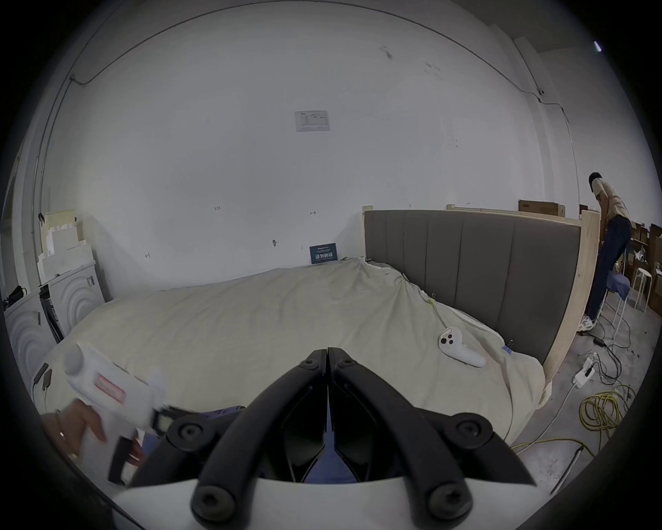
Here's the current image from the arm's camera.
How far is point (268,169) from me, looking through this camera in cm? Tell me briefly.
It's roughly 108.6cm from the lens.
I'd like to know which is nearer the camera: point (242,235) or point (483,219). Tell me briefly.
The closer one is point (483,219).
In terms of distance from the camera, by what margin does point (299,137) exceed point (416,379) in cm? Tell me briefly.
It's 74.4cm farther away.
